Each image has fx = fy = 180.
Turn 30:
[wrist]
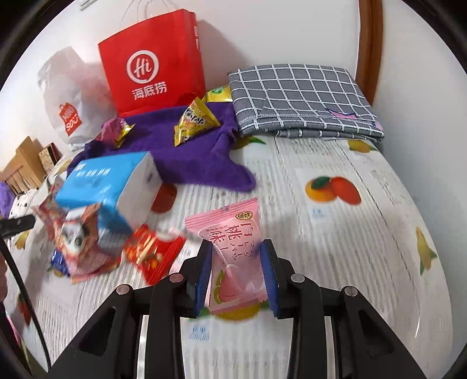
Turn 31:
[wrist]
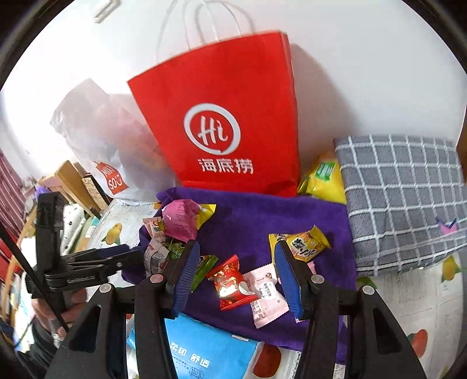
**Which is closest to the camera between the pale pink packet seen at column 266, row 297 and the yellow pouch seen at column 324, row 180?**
the pale pink packet

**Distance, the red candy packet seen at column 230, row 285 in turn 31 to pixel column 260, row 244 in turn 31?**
8.5 cm

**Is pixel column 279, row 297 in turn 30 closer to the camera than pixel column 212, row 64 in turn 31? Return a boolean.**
true

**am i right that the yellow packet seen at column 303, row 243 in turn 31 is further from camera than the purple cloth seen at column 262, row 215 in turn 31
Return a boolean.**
false

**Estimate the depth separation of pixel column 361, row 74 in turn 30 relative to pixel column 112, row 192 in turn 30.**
18.3 cm

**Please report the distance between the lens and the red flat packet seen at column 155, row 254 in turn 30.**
14.1 cm

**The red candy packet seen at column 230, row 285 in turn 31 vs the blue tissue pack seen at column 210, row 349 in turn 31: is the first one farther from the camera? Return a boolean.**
true

